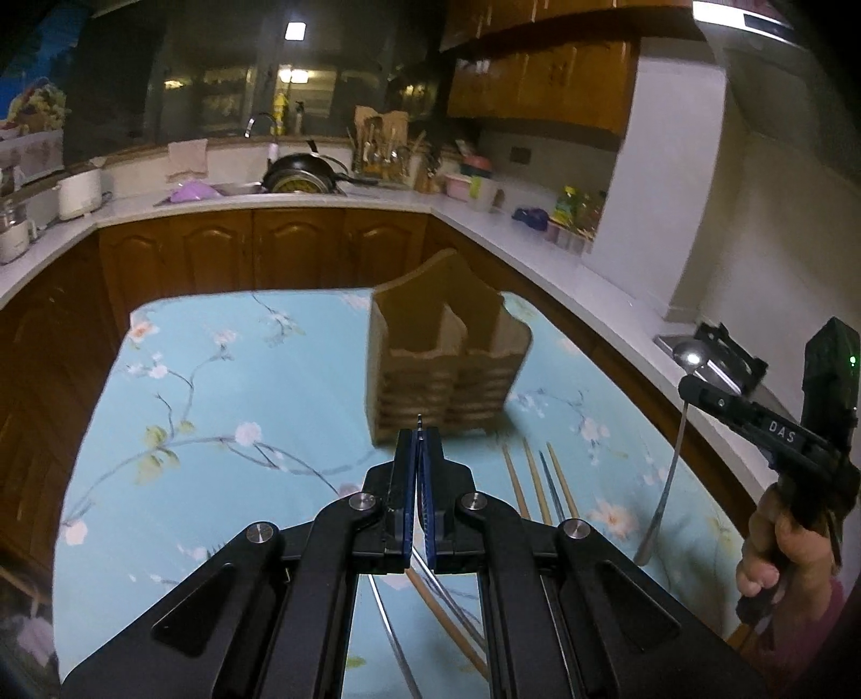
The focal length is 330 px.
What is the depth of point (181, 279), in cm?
107.9
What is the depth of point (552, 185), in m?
1.32
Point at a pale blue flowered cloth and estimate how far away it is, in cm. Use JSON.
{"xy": [228, 418], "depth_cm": 32.0}
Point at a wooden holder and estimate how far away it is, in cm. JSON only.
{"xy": [446, 350], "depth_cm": 29.0}
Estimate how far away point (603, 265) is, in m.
0.90
